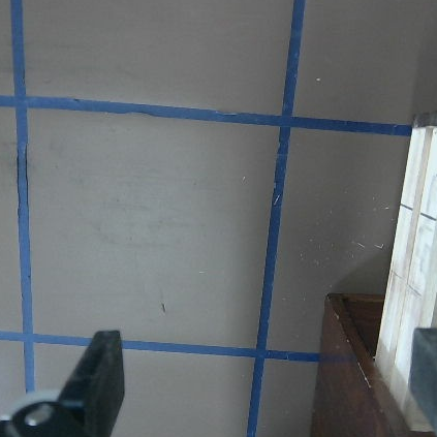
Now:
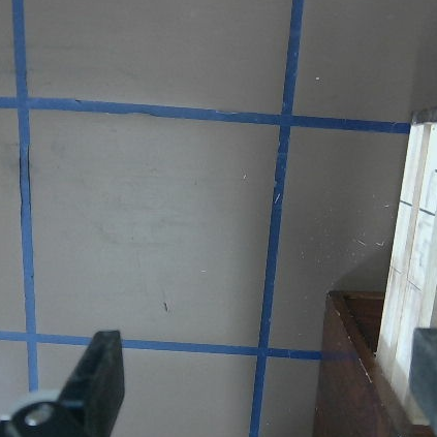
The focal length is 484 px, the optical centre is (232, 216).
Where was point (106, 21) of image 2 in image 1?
[106, 19]
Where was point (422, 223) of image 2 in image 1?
[422, 228]
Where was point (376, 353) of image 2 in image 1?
[375, 358]
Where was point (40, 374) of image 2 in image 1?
[37, 374]
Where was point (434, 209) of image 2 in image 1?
[435, 214]
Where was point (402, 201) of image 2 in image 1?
[403, 205]
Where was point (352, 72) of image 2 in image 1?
[353, 74]
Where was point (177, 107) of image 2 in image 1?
[176, 108]
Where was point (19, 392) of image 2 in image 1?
[15, 392]
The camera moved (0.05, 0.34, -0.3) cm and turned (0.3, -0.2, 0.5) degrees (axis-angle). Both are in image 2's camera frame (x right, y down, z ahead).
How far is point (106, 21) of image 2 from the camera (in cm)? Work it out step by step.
In image 1: (106, 19)
Lens distortion: small
Corrected for the turn = (106, 19) rotated by (-0.3, 0.2, -0.5) degrees = (106, 23)
Shift in y = 23 − 21 = 2 px, too small to triangulate
Depth by eye ≈ 41.6 cm
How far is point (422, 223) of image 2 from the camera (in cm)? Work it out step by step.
In image 1: (422, 228)
Lens distortion: small
Corrected for the turn = (422, 228) rotated by (-0.3, 0.2, -0.5) degrees = (424, 229)
Shift in y = 229 − 223 = 6 px, too small to triangulate
Depth by eye ≈ 30.8 cm
